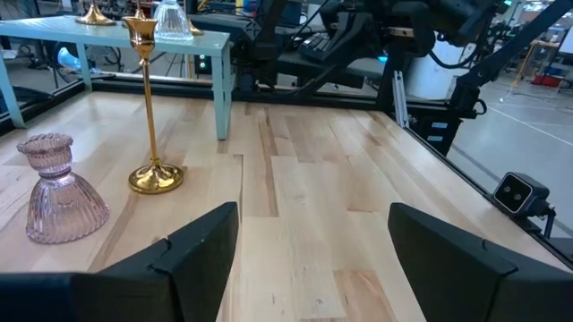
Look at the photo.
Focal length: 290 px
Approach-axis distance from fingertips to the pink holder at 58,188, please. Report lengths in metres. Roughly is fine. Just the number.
0.15
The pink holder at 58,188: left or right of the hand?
left
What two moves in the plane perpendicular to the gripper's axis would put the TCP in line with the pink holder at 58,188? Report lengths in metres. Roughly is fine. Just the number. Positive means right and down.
-0.23, 0.06
